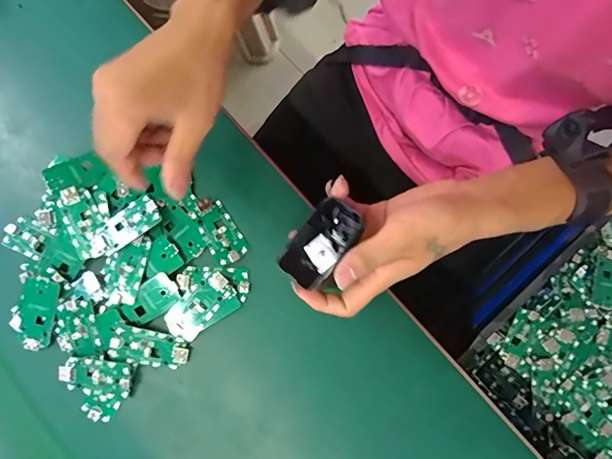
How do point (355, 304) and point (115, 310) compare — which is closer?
point (355, 304)

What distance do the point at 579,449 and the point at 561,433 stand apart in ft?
0.071

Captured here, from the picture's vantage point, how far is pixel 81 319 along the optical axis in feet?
1.164

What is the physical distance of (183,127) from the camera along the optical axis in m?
0.293

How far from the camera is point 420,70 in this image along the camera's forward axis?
0.460 m

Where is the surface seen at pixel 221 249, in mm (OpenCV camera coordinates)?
(-76, 18, 371)

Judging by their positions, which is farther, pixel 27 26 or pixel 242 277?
pixel 27 26

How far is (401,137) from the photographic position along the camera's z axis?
20.22 inches

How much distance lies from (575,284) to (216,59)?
1.416 ft

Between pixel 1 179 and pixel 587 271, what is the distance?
62.3cm

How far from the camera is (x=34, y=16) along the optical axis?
0.445 meters

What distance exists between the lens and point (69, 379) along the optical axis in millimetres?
358

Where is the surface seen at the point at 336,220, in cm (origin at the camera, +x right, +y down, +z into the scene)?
(2.4, -0.7, 32.4)

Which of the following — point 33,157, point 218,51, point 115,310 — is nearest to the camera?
point 218,51

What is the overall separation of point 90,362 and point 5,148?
0.229 m

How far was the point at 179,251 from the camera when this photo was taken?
0.369 m

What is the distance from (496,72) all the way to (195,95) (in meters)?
0.272

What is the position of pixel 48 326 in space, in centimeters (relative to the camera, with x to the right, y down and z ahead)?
(-22.8, 8.6, 36.5)

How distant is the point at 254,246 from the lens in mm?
377

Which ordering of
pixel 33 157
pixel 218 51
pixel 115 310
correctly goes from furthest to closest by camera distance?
pixel 33 157 > pixel 115 310 > pixel 218 51

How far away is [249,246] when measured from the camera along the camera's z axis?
374 millimetres

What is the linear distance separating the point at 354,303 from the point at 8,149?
0.368m
